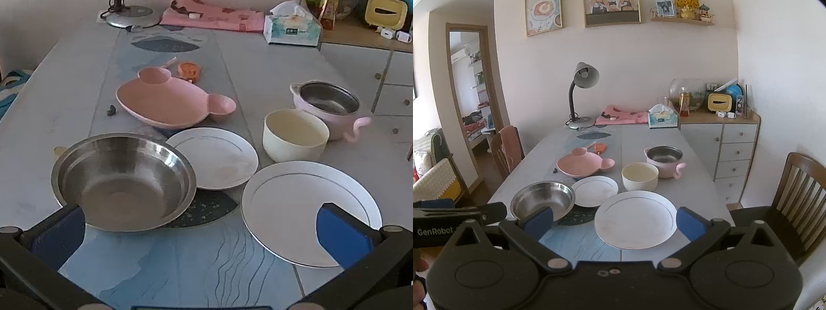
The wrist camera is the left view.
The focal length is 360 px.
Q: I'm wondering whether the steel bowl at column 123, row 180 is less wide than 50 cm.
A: Yep
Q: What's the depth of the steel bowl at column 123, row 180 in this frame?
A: 52 cm
